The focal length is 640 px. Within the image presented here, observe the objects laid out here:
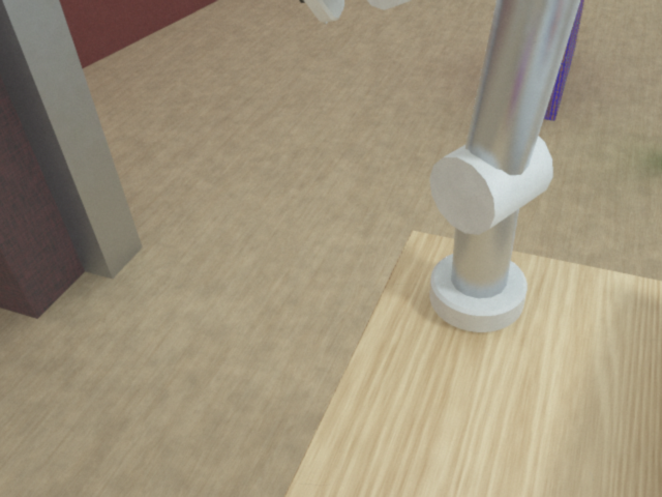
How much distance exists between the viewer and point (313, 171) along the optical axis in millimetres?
2683

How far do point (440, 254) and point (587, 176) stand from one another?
6.377 feet

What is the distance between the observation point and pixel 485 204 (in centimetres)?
60.8

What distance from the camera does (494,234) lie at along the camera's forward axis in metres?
0.66

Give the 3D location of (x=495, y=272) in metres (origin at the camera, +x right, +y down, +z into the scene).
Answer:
(0.182, 0.027, 0.696)

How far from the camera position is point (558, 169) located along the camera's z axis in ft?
8.49

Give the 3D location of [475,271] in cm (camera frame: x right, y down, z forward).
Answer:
(15.9, 2.6, 69.7)

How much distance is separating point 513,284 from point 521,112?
245 millimetres

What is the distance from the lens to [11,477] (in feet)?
5.54

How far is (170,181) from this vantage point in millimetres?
2690

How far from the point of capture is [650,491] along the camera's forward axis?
0.57 m

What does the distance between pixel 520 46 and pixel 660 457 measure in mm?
405

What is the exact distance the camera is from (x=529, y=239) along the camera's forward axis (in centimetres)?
226.7

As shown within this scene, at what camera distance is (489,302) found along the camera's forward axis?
71.4cm

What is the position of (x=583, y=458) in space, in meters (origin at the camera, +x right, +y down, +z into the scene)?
(0.242, 0.200, 0.601)
